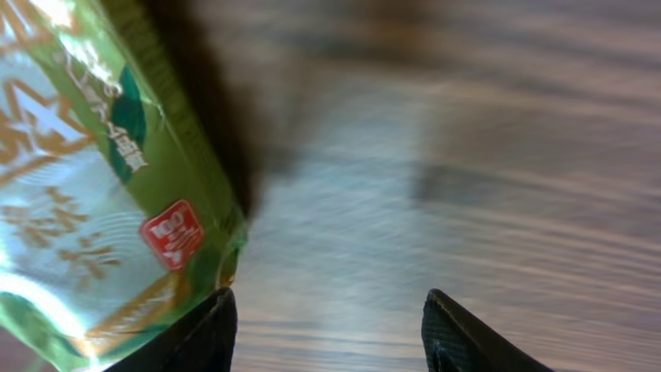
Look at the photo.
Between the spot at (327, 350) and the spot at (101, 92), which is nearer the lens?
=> the spot at (101, 92)
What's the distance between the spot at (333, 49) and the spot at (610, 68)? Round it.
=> approximately 3 inches
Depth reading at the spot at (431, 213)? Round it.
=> approximately 4 inches
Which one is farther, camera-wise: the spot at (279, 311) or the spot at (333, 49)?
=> the spot at (279, 311)
